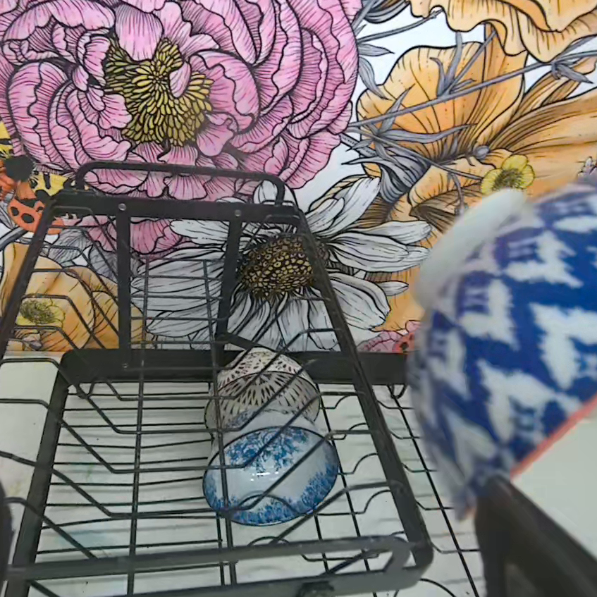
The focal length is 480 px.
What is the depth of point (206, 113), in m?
0.44
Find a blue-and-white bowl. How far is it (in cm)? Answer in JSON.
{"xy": [273, 475], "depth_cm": 46.0}
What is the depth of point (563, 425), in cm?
9.7
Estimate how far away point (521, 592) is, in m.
0.09
